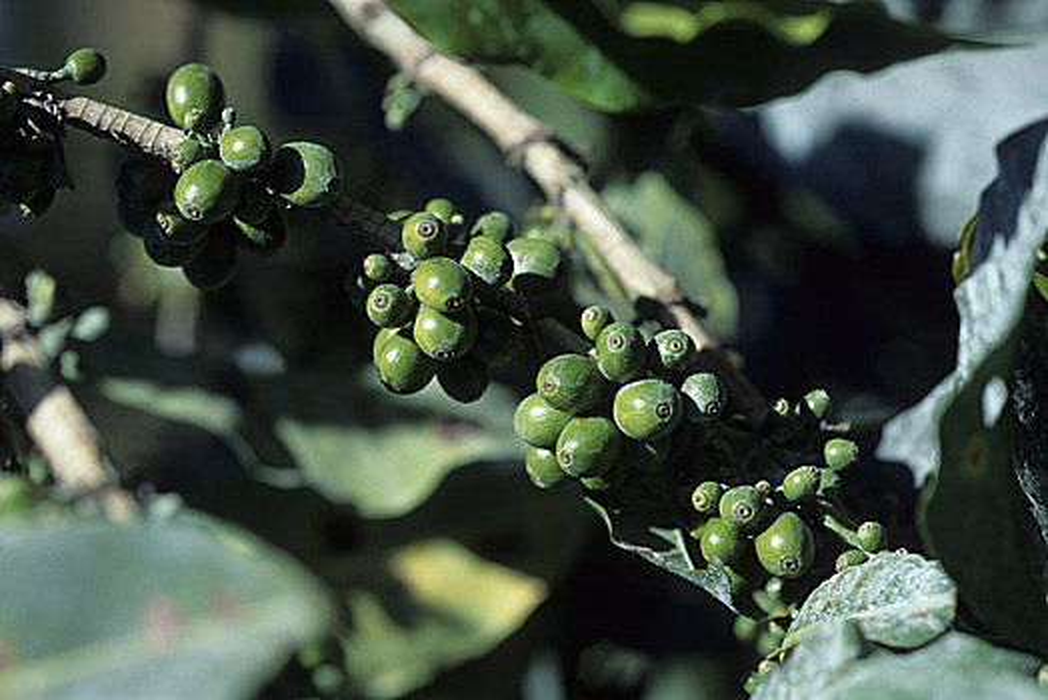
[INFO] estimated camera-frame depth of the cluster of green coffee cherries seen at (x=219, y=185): 0.376m
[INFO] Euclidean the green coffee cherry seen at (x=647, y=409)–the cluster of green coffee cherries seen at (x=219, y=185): 0.095m
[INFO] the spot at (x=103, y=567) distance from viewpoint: 0.351m
